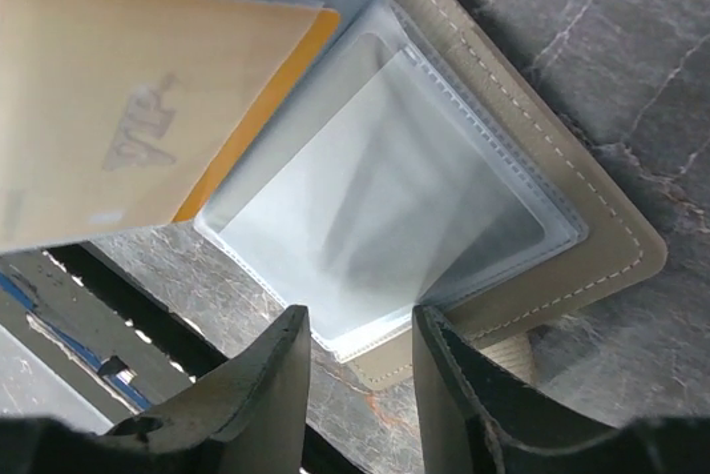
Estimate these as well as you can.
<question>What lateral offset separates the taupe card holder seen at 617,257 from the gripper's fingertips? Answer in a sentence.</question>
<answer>The lateral offset of the taupe card holder seen at 617,257 from the gripper fingertips is 52 mm to the right.</answer>
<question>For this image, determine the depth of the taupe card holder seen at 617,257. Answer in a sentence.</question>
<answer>The z-distance from the camera to the taupe card holder seen at 617,257 is 115 mm.</answer>
